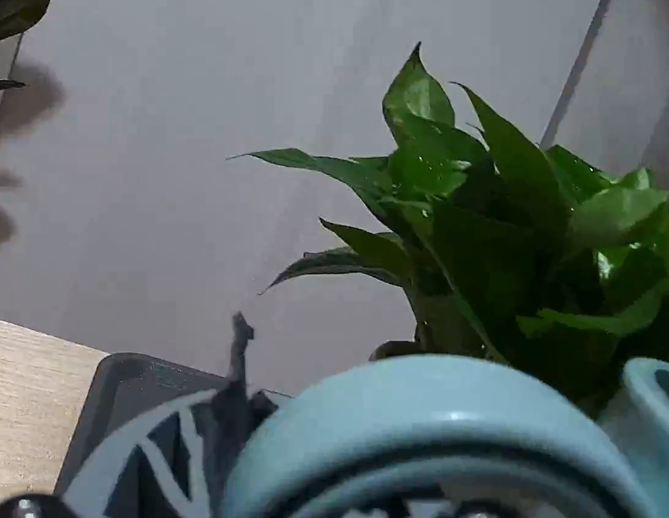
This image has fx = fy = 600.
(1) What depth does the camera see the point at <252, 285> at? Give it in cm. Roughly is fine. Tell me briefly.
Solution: Maybe 170 centimetres.
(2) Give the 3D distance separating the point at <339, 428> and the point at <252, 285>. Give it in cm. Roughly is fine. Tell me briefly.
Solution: 162 centimetres
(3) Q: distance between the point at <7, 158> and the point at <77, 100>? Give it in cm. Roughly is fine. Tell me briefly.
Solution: Looks like 25 centimetres.
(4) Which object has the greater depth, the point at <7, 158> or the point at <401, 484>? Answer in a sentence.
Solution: My answer is the point at <7, 158>.
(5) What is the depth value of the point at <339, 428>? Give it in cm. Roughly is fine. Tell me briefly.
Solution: Approximately 9 centimetres.
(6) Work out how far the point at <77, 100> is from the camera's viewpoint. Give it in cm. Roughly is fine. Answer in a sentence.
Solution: Its depth is about 146 centimetres.
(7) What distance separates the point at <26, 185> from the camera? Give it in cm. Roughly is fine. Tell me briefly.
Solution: Somewhere near 149 centimetres.
